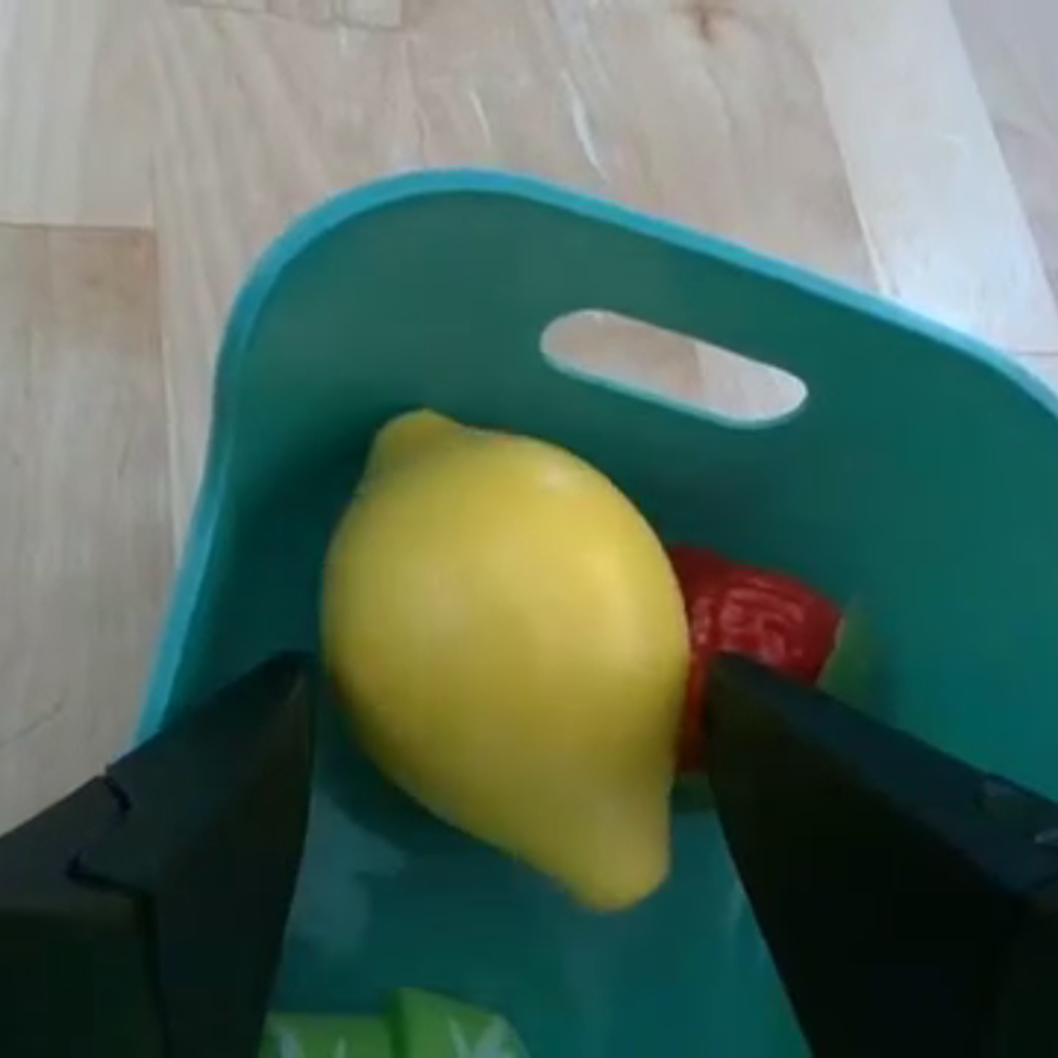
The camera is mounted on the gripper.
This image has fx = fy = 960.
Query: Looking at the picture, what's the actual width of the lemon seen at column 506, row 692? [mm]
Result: roughly 40mm
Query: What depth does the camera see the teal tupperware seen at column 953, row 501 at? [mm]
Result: The depth is 115mm.
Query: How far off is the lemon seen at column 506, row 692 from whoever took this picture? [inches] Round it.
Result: Looks like 4in.
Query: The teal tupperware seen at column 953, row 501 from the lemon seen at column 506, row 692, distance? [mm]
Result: Approximately 61mm.
